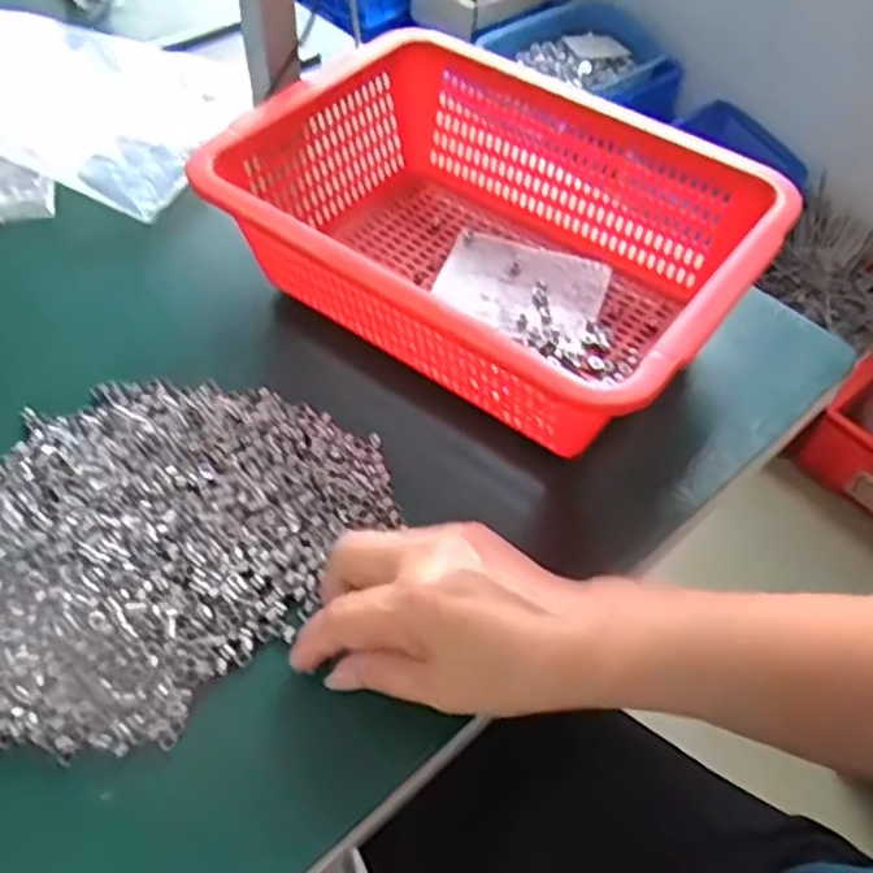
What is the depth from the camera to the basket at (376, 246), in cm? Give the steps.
Opposite edges: (265, 102), (696, 356)
True size across the view: about 31.3 cm
Size in pixels = sqrt((696 - 265)^2 + (356 - 102)^2) = 500 px
Focal length: about 830 px
Depth = focal length * true size / size in pixels = 830 * 31.3 / 500 = 52.0 cm
